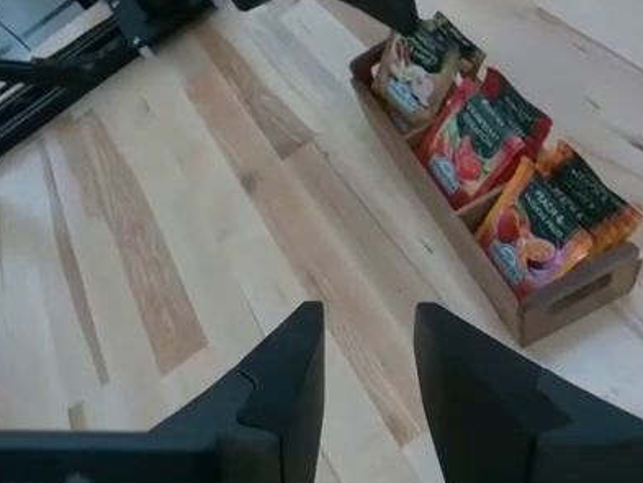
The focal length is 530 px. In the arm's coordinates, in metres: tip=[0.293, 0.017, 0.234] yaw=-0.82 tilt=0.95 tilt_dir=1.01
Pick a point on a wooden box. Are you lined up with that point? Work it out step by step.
Wooden box: at (599, 280)
Where the gripper would land if it went straight down: (484, 468)
Error right in the image ≈ 0.080 m
Error up in the image ≈ 0.086 m
Image right, in the arm's axes = (cos(yaw), sin(yaw)) = (cos(-0.82), sin(-0.82)) = (0.682, -0.731)
Image up, in the arm's axes = (-sin(yaw), cos(yaw)) = (0.731, 0.682)
Move = error right × image right + error up × image up = 0.080 × (0.682, -0.731) + 0.086 × (0.731, 0.682) = (0.117, 0.000) m
New position = tip + move = (0.293, 0.017) + (0.117, 0.000) = (0.410, 0.017) m
Distance to move = √(0.117² + 0.000²) = 0.117 m
Lined up (within 0.02 m)? 0.117 ≥ 0.02, so no
